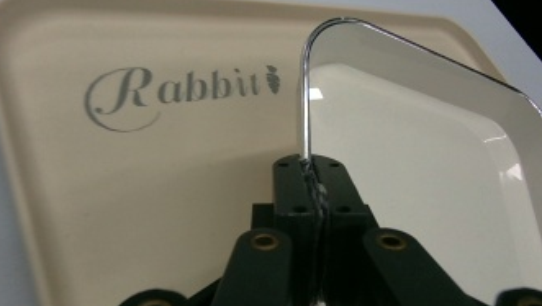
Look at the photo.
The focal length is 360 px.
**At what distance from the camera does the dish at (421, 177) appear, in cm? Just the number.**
17.9

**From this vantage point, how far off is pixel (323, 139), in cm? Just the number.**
16.2

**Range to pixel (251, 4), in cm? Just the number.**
21.3

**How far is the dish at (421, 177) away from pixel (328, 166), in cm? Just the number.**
9.8

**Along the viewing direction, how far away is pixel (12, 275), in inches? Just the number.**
4.1

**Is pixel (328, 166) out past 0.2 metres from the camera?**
No

